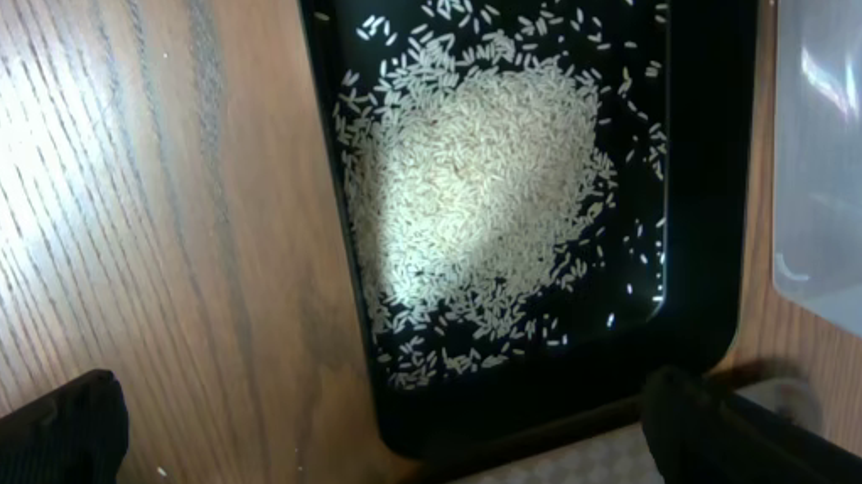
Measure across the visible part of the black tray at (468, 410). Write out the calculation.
True size ≈ 19.2 cm
Edges: (334, 177), (744, 177)
Size in pixels = 744 - 334 = 410 px
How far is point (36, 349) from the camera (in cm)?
23.8
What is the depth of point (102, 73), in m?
0.21
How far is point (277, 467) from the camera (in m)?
0.28
